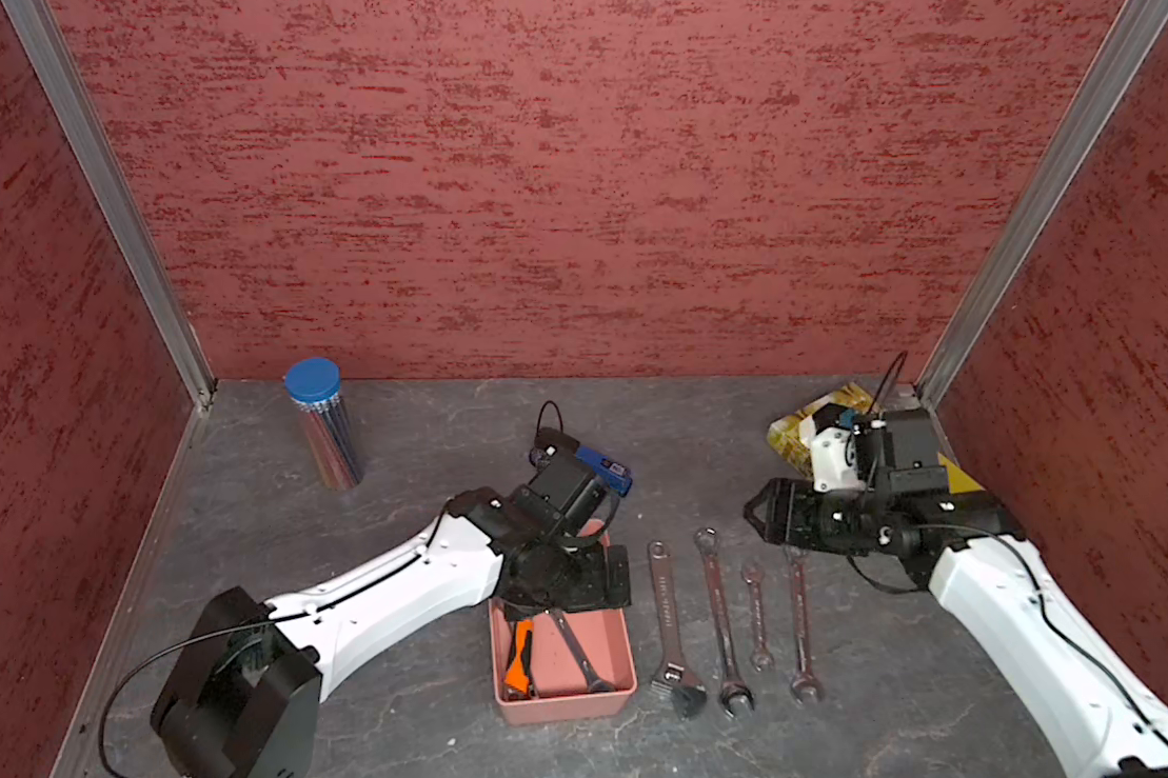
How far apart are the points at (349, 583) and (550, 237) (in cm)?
67.1
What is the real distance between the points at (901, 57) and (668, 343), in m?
0.48
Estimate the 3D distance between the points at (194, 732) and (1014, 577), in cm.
55.9
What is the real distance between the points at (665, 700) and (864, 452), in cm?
40.4
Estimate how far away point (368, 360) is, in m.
1.23
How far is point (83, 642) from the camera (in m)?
0.96
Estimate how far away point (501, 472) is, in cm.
112.7
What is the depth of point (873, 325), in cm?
117.8
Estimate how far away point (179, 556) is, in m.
1.04
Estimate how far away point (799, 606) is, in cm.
98.6
